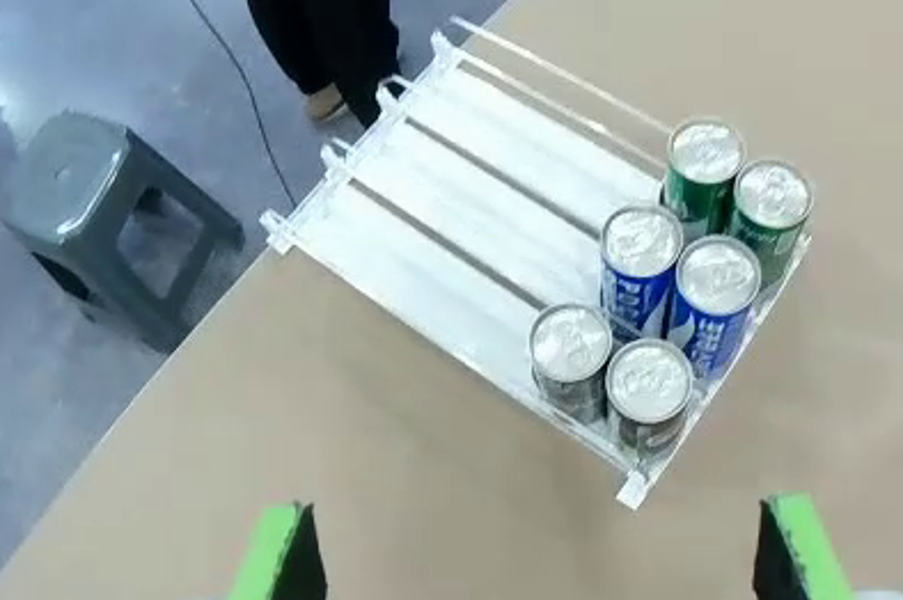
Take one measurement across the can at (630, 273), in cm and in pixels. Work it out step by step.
Actual size: about 4.4 cm
Edges: (601, 273), (672, 273)
Size in pixels = 672 - 601 = 71 px
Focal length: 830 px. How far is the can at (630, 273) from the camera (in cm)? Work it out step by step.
Depth = focal length * actual size / size in pixels = 830 * 4.4 / 71 = 51.4 cm
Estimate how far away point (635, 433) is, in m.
0.508
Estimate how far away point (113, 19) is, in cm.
206.9
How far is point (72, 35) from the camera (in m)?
2.062
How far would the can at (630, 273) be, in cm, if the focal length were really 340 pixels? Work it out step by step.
Depth = focal length * actual size / size in pixels = 340 * 4.4 / 71 = 21.1 cm
